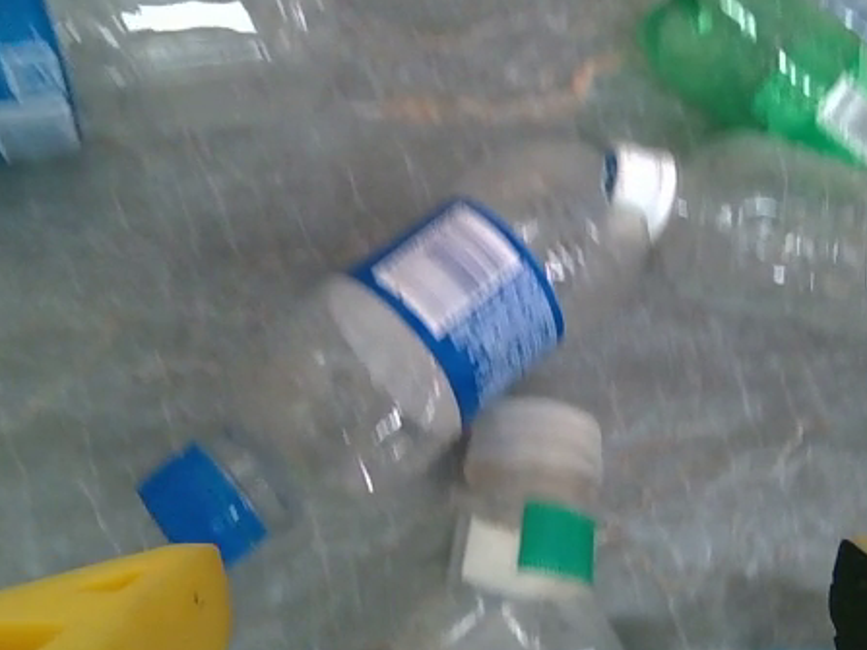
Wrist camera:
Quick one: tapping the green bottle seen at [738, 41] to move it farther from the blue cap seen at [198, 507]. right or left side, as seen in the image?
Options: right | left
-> left
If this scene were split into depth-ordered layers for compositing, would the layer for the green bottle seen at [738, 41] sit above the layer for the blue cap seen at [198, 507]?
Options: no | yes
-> no
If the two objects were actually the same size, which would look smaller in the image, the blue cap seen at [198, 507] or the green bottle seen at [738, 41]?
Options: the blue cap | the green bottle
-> the green bottle
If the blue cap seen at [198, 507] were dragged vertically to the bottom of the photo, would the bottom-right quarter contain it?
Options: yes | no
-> no
